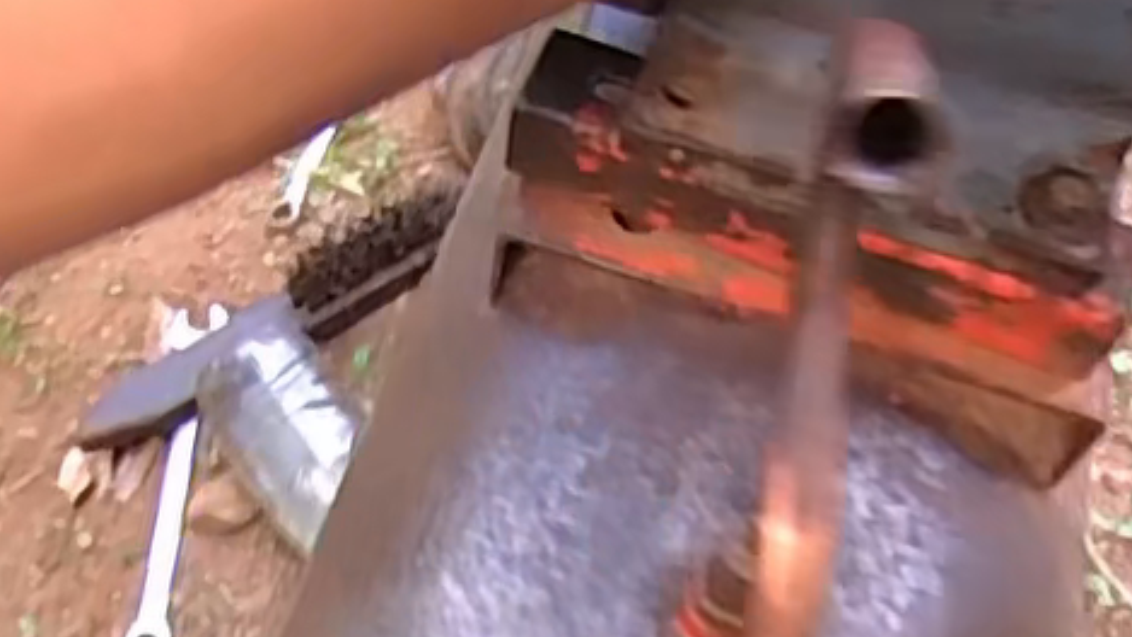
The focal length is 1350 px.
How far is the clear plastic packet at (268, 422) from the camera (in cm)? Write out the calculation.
Edges: (212, 359), (319, 534)
Physical span ~ 10.0 cm
Span in the image = sqrt((319 - 212)**2 + (534 - 359)**2) = 205 px
Distance from the camera = focal length * physical span / span in the image = 1350 * 10.0 / 205 = 65.9 cm
